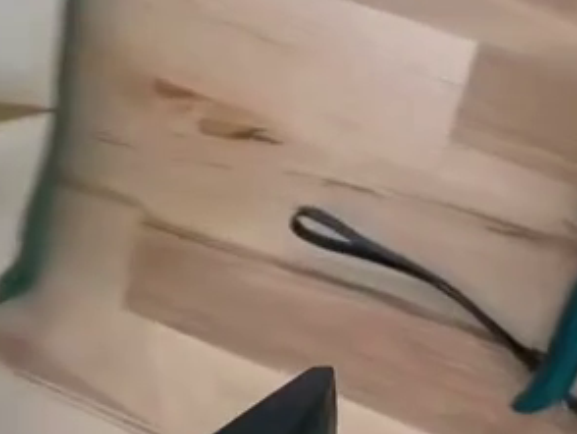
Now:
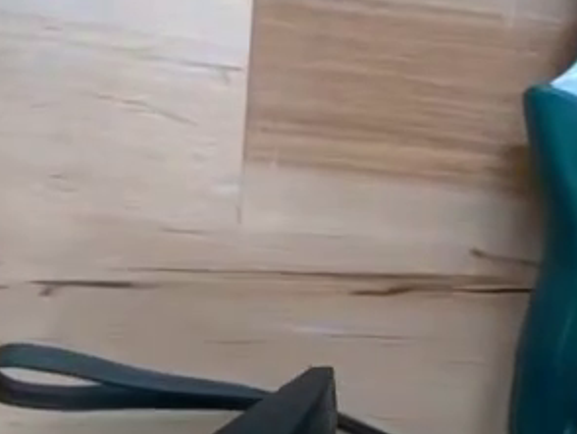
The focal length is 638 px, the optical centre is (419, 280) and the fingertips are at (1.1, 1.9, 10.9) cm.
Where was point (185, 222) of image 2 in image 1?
[408, 165]
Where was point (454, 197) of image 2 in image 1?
[561, 187]
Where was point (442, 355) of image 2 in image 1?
[532, 278]
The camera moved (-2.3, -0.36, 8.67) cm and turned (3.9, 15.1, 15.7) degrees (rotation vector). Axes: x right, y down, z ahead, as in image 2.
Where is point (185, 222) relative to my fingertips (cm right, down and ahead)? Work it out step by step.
In image 1: (408, 165)
Lens distortion: small
Corrected for the turn = (408, 165) rotated by (-3.9, -15.1, -15.7) degrees = (212, 236)
Parallax in x = 212 - 185 = 27 px
Pixels from centre = 212 - 419 = -207 px
Depth = (focal length * move right - pixels from centre * move ahead) / parallax = (638 * (-2.3) - (-207) * 8.67) / 27 = (-1467.4 - (-1794.69)) / 27 = 327.29 / 27 = 12.1 cm
Right of the camera = (x - centre x) * depth / focal length = (185 - 419) * 12.1 / 638 = -4.4 cm
Down from the camera = (y - centre y) * depth / focal length = (222 - 280) * 12.1 / 638 = -1.1 cm
From the fingertips = (right, down, depth) - fingertips = (-4.4, -1.1, 12.1) - (1.1, 1.9, 10.9) = (-5.5, -3.0, 1.2) cm
Between the fingers? no
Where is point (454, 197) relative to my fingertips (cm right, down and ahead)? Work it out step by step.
In image 1: (561, 187)
Lens distortion: small
Corrected for the turn = (561, 187) rotated by (-3.9, -15.1, -15.7) degrees = (368, 221)
Parallax in x = 368 - 454 = -86 px
Pixels from centre = 368 - 419 = -51 px
Depth = (focal length * move right - pixels from centre * move ahead) / parallax = (638 * (-2.3) - (-51) * 8.67) / (-86) = (-1467.4 - (-442.17)) / (-86) = -1025.23 / (-86) = 11.9 cm
Right of the camera = (x - centre x) * depth / focal length = (454 - 419) * 11.9 / 638 = 0.7 cm
Down from the camera = (y - centre y) * depth / focal length = (197 - 280) * 11.9 / 638 = -1.5 cm
From the fingertips = (right, down, depth) - fingertips = (0.7, -1.5, 11.9) - (1.1, 1.9, 10.9) = (-0.4, -3.4, 1.0) cm
Between the fingers? no
